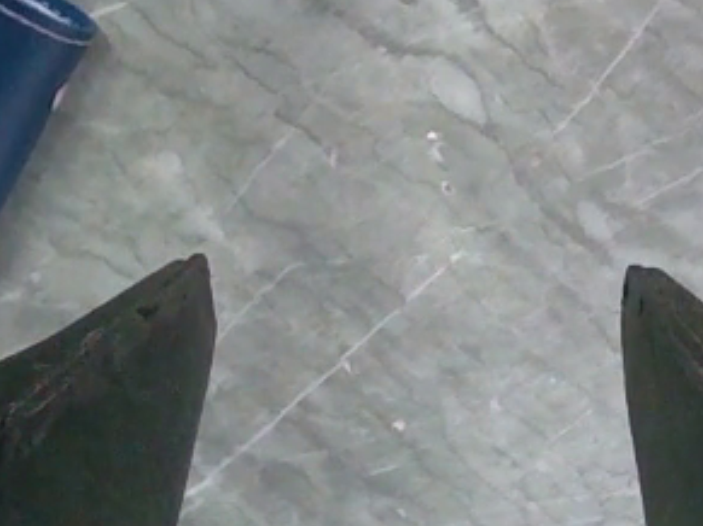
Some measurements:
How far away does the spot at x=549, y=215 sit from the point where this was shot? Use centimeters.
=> 21.7
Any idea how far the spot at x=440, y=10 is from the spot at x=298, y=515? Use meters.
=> 0.121
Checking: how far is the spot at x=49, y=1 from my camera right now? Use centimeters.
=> 20.5
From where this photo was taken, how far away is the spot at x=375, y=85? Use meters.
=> 0.212
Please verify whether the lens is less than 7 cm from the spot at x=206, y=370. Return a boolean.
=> false
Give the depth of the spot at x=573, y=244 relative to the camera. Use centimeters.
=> 21.9
